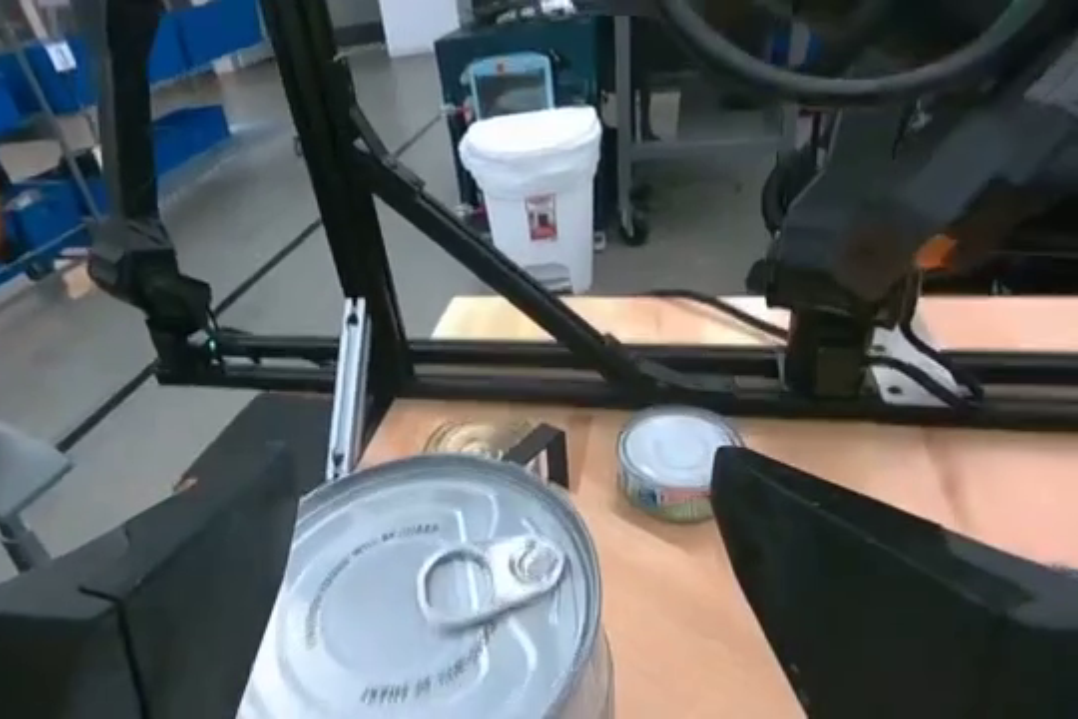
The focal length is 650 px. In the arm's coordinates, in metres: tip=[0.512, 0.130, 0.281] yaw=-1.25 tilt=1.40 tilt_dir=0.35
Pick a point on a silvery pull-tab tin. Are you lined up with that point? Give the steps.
Silvery pull-tab tin: pixel (500, 656)
Going straight down, the gripper lands at: (539, 616)
Offset right in the picture ≈ -0.009 m
Offset up in the picture ≈ -0.007 m
Picture right, in the arm's axes = (cos(yaw), sin(yaw)) = (cos(-1.25), sin(-1.25)) = (0.315, -0.949)
Picture up, in the arm's axes = (-sin(yaw), cos(yaw)) = (0.949, 0.315)
Move = offset right × picture right + offset up × picture up = -0.009 × (0.315, -0.949) + (-0.007) × (0.949, 0.315) = (-0.009, 0.006) m
New position = tip + move = (0.512, 0.130) + (-0.009, 0.006) = (0.503, 0.136) m
Distance to move = √((-0.009)² + 0.006²) = 0.011 m
Lined up (within 0.02 m)? 0.011 < 0.02, so yes
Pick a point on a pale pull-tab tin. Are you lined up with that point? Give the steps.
Pale pull-tab tin: pixel (522, 560)
Going straight down, the gripper lands at: (539, 616)
Offset right in the picture ≈ -0.003 m
Offset up in the picture ≈ 0.015 m
Picture right, in the arm's axes = (cos(yaw), sin(yaw)) = (cos(-1.25), sin(-1.25)) = (0.315, -0.949)
Picture up, in the arm's axes = (-sin(yaw), cos(yaw)) = (0.949, 0.315)
Move = offset right × picture right + offset up × picture up = -0.003 × (0.315, -0.949) + 0.015 × (0.949, 0.315) = (0.013, 0.008) m
New position = tip + move = (0.512, 0.130) + (0.013, 0.008) = (0.525, 0.138) m
Distance to move = √(0.013² + 0.008²) = 0.015 m
Lined up (within 0.02 m)? 0.015 < 0.02, so yes
